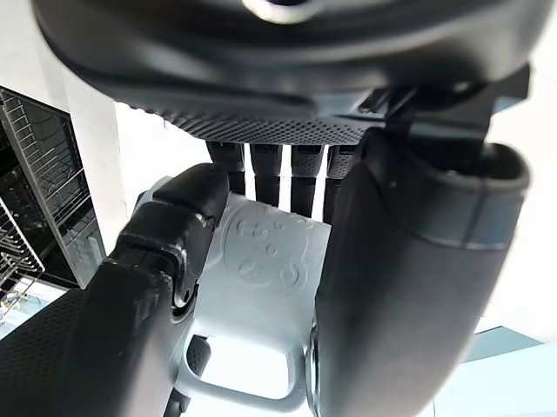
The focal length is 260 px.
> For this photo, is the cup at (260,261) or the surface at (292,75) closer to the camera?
The surface at (292,75).
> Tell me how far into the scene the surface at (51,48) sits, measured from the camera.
4.7 centimeters.
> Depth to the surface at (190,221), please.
7.6 centimeters.
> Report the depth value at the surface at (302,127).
7.7 centimeters.
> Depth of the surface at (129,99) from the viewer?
5.7 centimeters.
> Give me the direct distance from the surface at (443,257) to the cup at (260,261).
7.2 centimeters.
